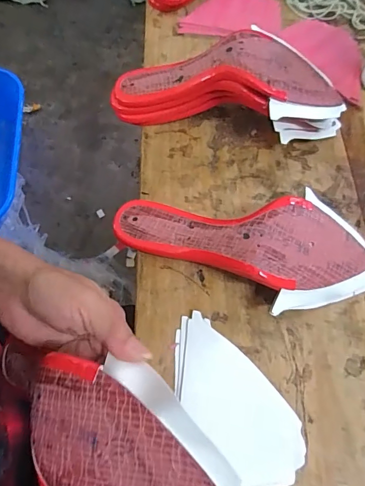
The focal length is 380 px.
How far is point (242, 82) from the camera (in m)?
0.392
